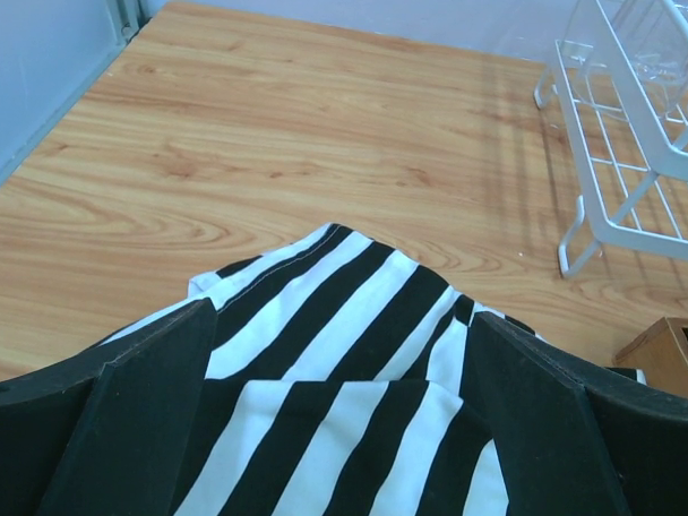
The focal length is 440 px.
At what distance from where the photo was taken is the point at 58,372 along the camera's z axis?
8.4cm

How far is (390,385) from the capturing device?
20.4cm

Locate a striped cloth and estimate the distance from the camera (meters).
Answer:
(350, 338), 0.220 meters

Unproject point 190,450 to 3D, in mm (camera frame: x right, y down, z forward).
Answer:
(-64, 81, 183)

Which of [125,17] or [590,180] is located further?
[125,17]

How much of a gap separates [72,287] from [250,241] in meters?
0.106

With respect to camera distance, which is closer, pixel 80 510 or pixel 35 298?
pixel 80 510

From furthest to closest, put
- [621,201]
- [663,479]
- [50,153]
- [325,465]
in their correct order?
[621,201]
[50,153]
[325,465]
[663,479]

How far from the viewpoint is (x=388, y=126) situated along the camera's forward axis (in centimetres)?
39.3

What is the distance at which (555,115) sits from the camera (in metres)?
0.438

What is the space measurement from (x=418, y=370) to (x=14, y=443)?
0.580 feet

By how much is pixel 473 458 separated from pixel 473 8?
0.466 meters

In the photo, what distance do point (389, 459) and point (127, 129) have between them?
1.025 ft

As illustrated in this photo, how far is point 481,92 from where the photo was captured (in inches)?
17.75

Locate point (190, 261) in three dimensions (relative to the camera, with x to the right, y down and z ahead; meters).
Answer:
(-0.095, 0.002, 0.274)

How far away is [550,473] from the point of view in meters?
0.092

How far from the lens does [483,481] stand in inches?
7.70

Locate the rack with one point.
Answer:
(633,135)

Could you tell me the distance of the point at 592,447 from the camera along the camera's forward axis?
7.7 cm
